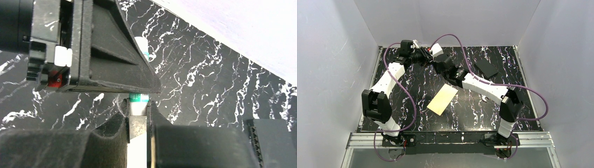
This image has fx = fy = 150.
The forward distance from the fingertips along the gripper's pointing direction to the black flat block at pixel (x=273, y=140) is 2 inches.
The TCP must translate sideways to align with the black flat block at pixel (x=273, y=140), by 13 inches to the right.
